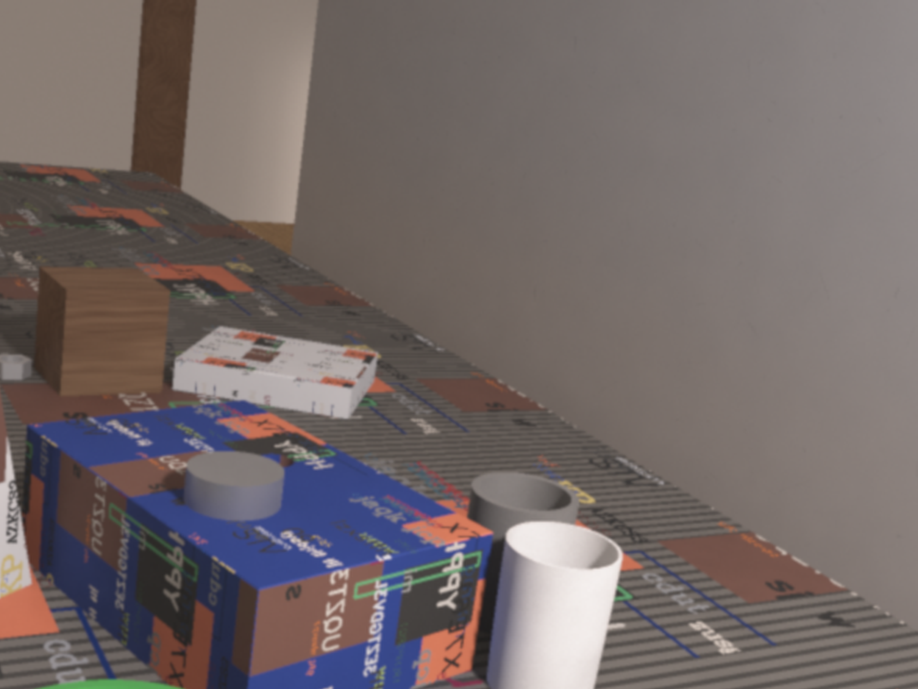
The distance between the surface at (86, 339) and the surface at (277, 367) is 4.5 inches.
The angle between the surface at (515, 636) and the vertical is 2 deg.
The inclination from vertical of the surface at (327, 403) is 0 deg.
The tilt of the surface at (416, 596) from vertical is 0 deg.
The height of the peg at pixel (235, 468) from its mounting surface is 0.5 inches.
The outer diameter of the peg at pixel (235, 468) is 1.4 inches.
